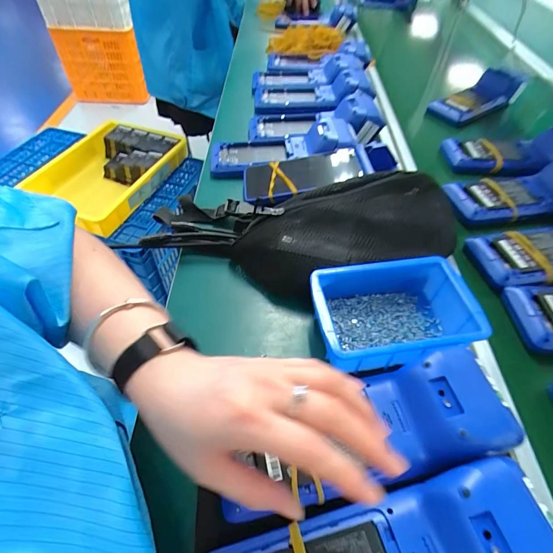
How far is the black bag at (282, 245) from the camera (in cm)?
40.5
